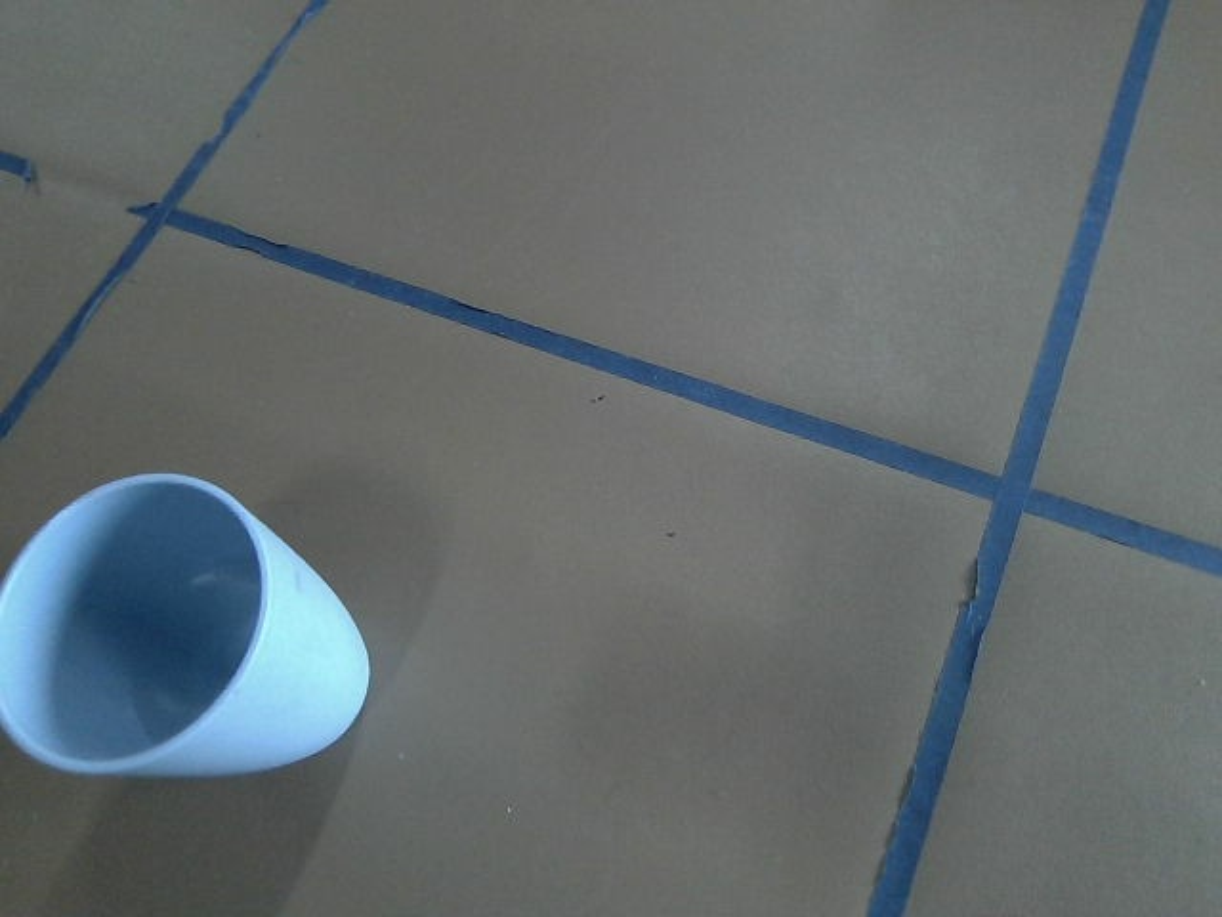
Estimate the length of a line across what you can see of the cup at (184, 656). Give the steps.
Physical size ~ 7.9 cm
Opposite edges: (184, 476), (184, 774)
Size in pixels = 774 - 476 = 298 px
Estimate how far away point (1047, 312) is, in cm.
34.7
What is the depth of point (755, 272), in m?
0.371
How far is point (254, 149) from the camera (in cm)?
43.4
